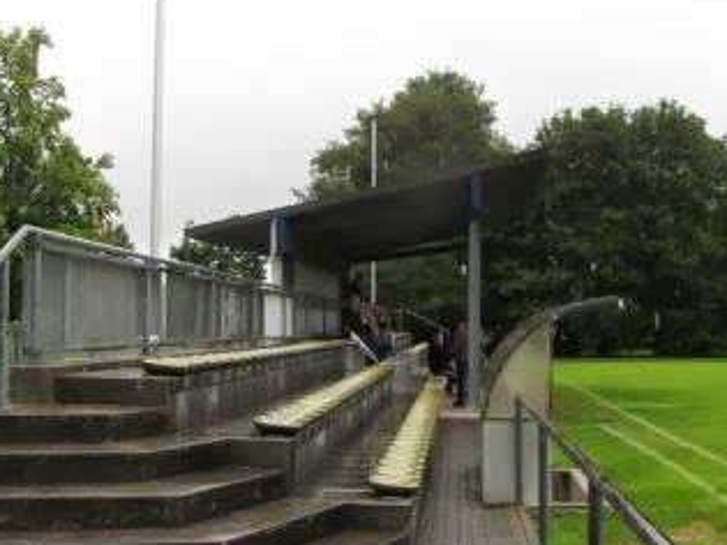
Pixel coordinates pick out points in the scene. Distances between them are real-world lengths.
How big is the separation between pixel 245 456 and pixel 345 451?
12.1 ft

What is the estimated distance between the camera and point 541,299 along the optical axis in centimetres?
6866

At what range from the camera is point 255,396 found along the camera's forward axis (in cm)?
1078

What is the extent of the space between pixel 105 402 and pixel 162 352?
2954mm

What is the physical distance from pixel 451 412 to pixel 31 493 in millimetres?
16183

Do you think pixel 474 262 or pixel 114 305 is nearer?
pixel 114 305

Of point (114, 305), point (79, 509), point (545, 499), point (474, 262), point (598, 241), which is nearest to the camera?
point (79, 509)

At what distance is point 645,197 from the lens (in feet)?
230

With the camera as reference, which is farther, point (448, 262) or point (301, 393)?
point (448, 262)

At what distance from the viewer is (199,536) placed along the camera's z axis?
252 inches

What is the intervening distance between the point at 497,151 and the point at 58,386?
69403mm

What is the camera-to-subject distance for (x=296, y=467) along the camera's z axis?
8.34m

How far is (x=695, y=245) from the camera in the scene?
69932 millimetres

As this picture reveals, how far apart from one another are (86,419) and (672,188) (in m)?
65.9

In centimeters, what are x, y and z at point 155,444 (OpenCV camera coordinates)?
(-128, 106, 740)

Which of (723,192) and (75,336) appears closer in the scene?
(75,336)

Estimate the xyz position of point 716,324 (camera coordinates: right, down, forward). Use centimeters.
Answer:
(2005, 297, 7028)

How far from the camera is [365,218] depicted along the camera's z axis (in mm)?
20339

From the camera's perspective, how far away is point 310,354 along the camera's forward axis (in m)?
15.8

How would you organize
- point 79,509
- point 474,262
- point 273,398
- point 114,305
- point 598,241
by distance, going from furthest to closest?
point 598,241
point 474,262
point 273,398
point 114,305
point 79,509

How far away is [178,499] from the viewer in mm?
6593

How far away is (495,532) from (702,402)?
1803cm

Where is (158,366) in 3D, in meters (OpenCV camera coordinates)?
(-1.41, 0.64, 8.27)
